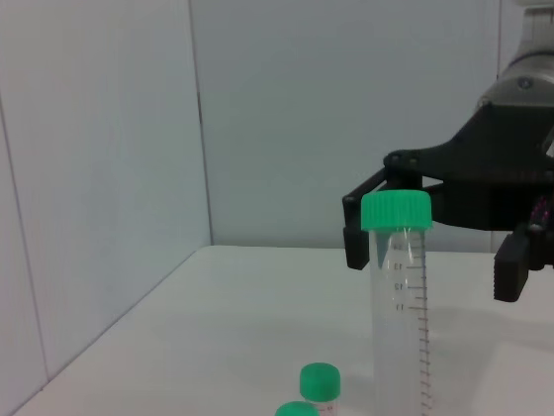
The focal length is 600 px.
Which one is more distant from the lens: point x=50, y=354 or point x=227, y=73?

point x=227, y=73

Which one is more distant from the lens: point x=188, y=278 or point x=430, y=339?

point x=188, y=278

Which one is more distant from the lens: point x=446, y=231 or point x=247, y=297?

point x=446, y=231

How far from the camera would you say point x=353, y=45 is? (in cm)

74.1

Judging from the image, how far is point x=247, y=297 from point x=50, y=354? (in cm)

23.1

